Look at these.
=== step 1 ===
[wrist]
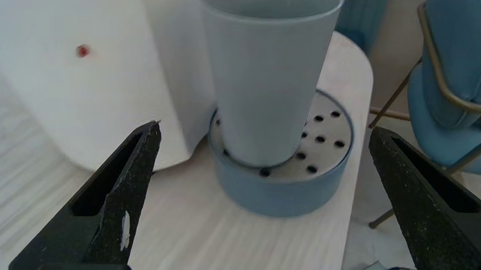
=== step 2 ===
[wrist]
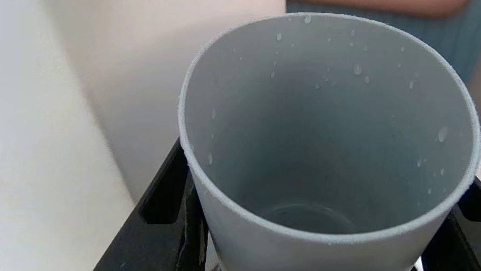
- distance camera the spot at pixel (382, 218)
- approximately 126 millimetres
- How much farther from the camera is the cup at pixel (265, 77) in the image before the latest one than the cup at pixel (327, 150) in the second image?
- 24 millimetres
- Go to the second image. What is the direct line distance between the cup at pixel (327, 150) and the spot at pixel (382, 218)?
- approximately 33 millimetres
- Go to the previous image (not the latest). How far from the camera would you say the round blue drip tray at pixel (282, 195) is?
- approximately 221 millimetres
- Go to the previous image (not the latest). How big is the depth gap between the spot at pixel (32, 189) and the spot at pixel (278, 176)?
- approximately 75 millimetres
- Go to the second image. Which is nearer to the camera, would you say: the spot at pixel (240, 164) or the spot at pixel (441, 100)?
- the spot at pixel (441, 100)
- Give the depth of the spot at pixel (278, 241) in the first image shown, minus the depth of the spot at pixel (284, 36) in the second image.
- 122 millimetres
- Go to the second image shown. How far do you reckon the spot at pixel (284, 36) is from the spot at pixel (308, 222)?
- approximately 84 millimetres
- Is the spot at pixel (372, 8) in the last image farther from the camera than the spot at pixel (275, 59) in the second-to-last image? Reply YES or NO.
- YES
